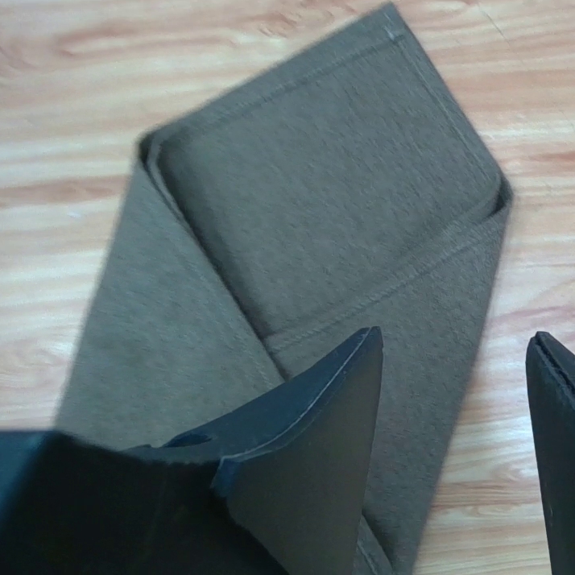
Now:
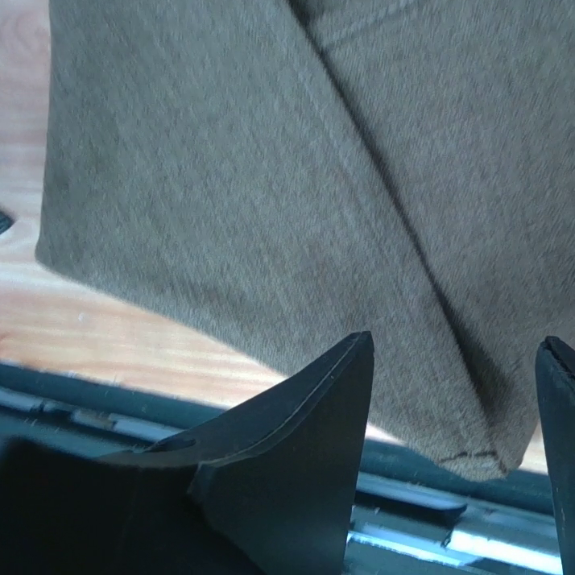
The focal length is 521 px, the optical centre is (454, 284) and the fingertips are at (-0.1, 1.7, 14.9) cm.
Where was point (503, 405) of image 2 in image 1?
[394, 555]
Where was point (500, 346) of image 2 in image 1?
[386, 513]
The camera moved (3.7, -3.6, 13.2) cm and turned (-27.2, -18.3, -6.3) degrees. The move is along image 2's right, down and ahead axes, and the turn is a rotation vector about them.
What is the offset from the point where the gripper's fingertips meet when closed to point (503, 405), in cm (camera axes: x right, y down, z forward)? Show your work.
Same point in image 1: (394, 555)
Lens distortion: small
With the camera's turn undone = (394, 555) rotated by (27.2, 18.3, 6.3) degrees = (549, 288)
Parallax in y = 288 - 405 = -117 px
Pixels from centre = 288 - 284 = 4 px
Depth = (focal length × move down - pixels from centre × move ahead) / parallax = (521 × (-3.6) - 4 × 13.2) / (-117) = (-1875.6 - 52.8) / (-117) = -1928.4 / (-117) = 16.5 cm
Right of the camera = (x - centre x) × depth / focal length = (503 - 454) × 16.5 / 521 = 1.6 cm
Down from the camera = (y - centre y) × depth / focal length = (405 - 284) × 16.5 / 521 = 3.8 cm
From the fingertips = (right, down, depth) - fingertips = (1.6, 3.8, 16.5) - (-0.1, 1.7, 14.9) = (1.7, 2.1, 1.6) cm
Between the fingers? no
